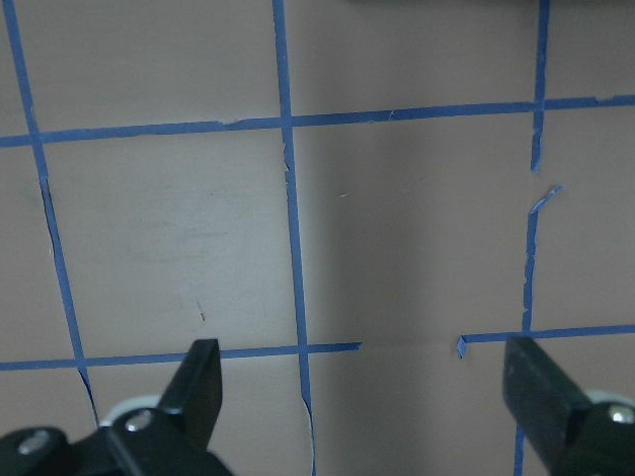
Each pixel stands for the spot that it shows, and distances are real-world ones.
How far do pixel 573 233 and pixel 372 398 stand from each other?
272 millimetres

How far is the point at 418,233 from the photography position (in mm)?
471

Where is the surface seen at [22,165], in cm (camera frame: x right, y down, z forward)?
(-28.2, -6.9, 45.7)

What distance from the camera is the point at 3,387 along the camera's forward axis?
0.519 meters

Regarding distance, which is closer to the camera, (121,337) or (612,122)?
(612,122)

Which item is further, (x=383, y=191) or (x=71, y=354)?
(x=71, y=354)

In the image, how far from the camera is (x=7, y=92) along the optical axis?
1.441ft

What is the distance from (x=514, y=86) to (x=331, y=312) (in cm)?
28.2

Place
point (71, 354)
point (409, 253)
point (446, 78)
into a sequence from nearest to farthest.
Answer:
point (446, 78)
point (409, 253)
point (71, 354)

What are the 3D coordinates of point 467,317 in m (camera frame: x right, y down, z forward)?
(0.157, 0.083, 0.494)

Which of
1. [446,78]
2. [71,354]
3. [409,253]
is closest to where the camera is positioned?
[446,78]

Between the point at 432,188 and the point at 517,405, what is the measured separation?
34.4 centimetres

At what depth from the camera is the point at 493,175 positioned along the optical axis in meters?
0.456

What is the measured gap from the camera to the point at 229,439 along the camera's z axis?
1.749ft

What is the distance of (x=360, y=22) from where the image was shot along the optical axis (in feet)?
1.386

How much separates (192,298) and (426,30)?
0.343 meters

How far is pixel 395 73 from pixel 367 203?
12.3 centimetres

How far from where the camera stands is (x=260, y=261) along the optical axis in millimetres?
480

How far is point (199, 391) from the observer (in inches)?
4.78

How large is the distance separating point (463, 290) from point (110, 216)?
362 millimetres

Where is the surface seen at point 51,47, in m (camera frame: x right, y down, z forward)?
(-0.240, -0.172, 0.429)

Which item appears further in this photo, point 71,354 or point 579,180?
point 71,354

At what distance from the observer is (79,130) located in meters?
0.448
